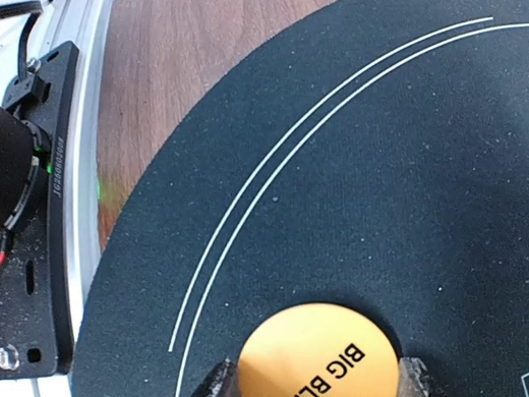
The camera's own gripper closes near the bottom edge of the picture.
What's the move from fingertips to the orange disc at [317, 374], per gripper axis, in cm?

left: 0.0 centimeters, up: 0.1 centimeters and forward: 0.1 centimeters

